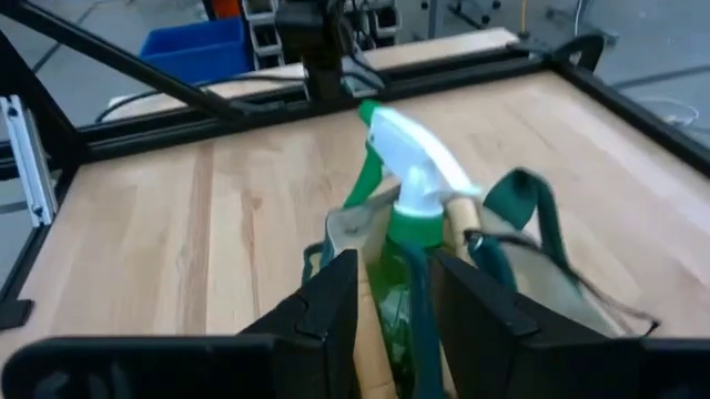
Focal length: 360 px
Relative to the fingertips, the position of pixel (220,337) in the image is lower.
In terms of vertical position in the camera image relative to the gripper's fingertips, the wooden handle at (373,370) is further down.
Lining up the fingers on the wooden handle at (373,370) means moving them 0.1 inches left and 2.9 inches down.
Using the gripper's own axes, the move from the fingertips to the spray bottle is 0.6 inches right, 0.6 inches up and 3.7 inches forward.
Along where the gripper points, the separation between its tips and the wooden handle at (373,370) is 1.1 inches.
